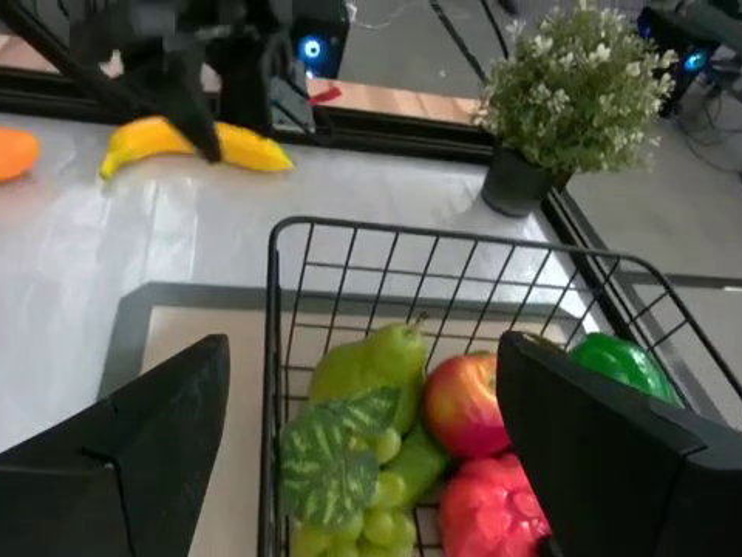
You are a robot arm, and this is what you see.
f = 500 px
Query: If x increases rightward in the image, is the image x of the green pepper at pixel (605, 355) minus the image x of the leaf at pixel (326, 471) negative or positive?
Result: positive
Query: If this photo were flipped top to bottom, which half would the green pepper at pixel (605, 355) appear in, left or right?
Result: right
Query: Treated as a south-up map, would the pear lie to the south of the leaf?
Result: yes
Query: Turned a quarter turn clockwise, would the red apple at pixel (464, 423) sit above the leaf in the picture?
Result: no
